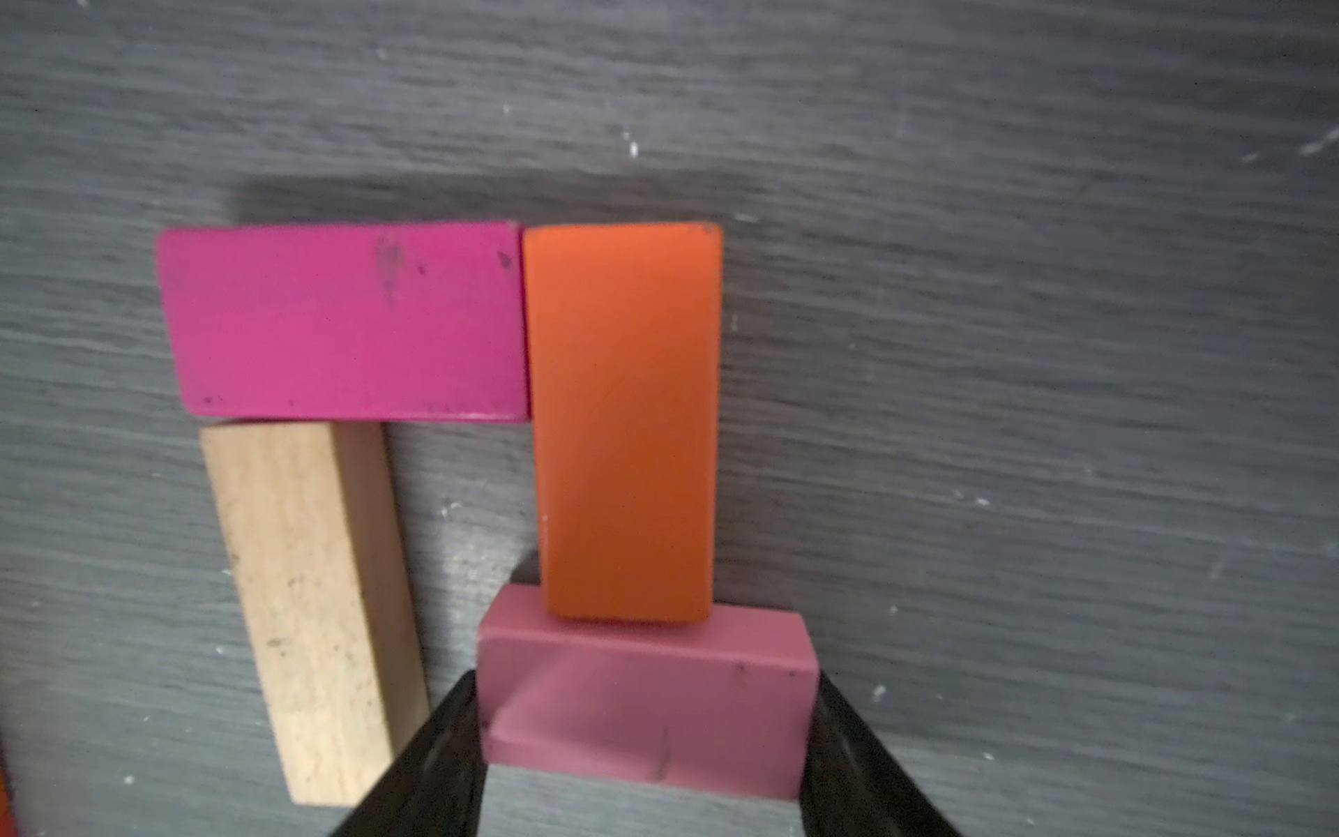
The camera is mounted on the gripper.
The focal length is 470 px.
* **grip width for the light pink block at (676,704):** 0.028 m
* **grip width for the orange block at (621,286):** 0.028 m
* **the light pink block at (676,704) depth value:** 0.082 m
